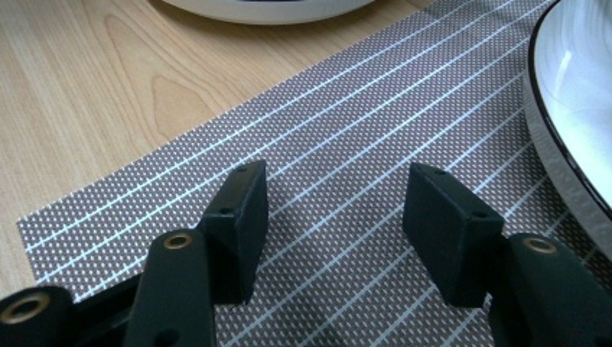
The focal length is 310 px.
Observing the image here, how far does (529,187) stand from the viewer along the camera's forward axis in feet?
0.384

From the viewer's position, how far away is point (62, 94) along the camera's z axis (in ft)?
0.454

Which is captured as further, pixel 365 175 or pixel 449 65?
pixel 449 65

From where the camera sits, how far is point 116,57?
15.2 cm

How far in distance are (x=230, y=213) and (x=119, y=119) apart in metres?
0.095

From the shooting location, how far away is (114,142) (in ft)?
0.412

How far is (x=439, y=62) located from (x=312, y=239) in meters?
0.109

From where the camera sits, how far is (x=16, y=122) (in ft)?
0.428

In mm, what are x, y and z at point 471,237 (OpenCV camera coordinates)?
(35, 14, 65)

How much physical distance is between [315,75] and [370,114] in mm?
33

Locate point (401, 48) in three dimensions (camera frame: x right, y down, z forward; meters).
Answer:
(0.048, -0.062, 0.157)

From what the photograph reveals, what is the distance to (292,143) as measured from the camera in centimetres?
12.6

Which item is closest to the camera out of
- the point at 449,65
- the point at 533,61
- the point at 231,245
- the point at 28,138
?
the point at 231,245

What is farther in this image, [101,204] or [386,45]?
[386,45]

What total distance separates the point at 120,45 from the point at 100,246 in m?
0.105

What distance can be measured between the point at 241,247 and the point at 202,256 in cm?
1.1

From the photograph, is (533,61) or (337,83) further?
(337,83)

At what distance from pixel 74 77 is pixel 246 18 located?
8.5cm

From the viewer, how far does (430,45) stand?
158 millimetres

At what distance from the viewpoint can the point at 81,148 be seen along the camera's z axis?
0.407 feet

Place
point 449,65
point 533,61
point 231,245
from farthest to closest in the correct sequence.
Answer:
point 449,65 → point 533,61 → point 231,245

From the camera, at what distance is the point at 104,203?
0.367ft

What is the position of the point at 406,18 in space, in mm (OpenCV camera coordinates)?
(55, -84, 170)
